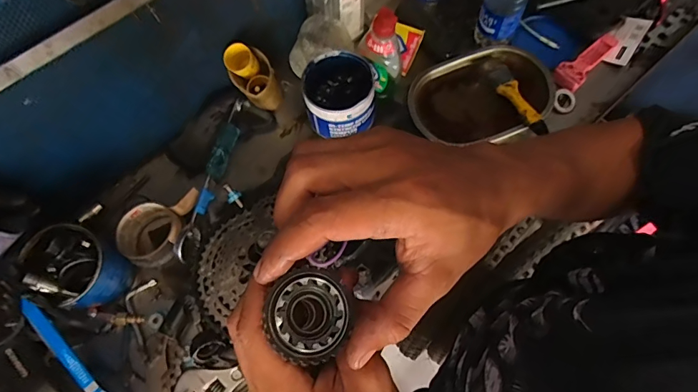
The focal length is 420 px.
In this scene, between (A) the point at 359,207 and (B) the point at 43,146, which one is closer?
(A) the point at 359,207

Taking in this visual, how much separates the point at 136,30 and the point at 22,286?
32.5 centimetres

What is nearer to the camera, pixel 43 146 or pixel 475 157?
pixel 475 157

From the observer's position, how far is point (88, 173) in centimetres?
58.9

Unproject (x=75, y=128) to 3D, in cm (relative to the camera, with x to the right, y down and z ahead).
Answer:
(-34.0, -8.4, 52.0)

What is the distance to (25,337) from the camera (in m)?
0.533

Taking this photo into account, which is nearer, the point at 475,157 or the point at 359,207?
the point at 359,207

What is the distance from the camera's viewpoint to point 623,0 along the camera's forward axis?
662mm

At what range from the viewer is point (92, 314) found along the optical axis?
547 millimetres

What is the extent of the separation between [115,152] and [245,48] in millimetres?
240

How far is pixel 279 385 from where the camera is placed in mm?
209

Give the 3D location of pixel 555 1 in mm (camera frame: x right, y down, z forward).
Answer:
(325, -307, 661)

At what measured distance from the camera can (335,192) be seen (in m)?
0.212

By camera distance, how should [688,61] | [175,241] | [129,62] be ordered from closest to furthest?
1. [129,62]
2. [175,241]
3. [688,61]

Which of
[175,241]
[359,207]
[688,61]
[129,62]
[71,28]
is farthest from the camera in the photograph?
[688,61]

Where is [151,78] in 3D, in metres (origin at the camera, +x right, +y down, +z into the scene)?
(-0.256, -0.152, 0.542)

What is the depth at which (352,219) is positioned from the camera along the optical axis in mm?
198

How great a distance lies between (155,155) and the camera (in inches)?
25.80

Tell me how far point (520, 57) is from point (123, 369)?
741 mm

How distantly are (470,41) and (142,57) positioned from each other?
0.517 meters

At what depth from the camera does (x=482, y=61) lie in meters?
0.677

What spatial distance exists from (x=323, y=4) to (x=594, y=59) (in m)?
0.436

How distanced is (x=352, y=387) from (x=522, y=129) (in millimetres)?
512
